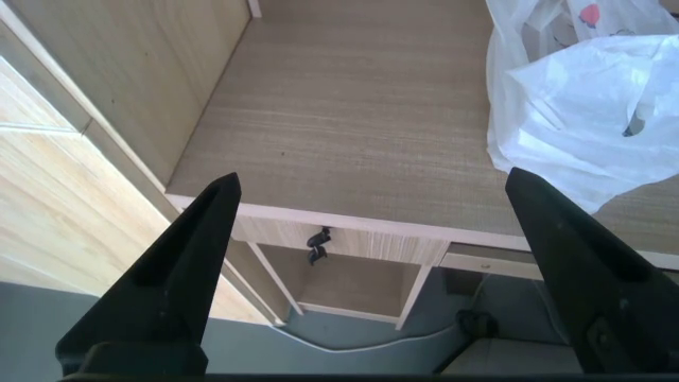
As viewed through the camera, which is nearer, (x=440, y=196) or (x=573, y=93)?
(x=573, y=93)

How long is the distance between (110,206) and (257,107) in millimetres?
205

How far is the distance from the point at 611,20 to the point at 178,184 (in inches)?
22.13

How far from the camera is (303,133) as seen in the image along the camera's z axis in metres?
0.41

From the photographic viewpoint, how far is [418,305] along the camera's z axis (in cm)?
99.3

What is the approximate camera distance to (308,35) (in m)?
0.51

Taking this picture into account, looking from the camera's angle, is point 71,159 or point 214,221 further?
point 71,159

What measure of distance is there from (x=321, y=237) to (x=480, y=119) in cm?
23.8

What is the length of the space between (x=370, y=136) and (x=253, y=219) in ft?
0.57

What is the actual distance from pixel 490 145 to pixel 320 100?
0.691ft

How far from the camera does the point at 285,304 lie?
3.071ft

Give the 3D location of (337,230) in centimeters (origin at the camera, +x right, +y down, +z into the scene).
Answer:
(0.0, 4.1, 41.0)

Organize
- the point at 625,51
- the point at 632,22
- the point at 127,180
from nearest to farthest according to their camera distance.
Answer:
the point at 625,51, the point at 127,180, the point at 632,22

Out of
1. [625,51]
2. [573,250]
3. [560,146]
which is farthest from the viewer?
[560,146]

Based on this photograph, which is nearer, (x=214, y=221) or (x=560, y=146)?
(x=214, y=221)

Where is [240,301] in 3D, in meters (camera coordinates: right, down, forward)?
(-0.205, 0.223, 0.724)

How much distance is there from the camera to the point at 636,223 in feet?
1.14

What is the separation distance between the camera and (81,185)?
35.8 centimetres

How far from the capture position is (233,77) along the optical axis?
0.47 metres

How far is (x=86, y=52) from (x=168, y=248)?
26.9 centimetres

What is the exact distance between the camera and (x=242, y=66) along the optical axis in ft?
1.57

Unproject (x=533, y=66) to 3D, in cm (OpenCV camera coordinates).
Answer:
(16.2, -10.8, 28.4)

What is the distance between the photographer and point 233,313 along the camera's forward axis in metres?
0.82
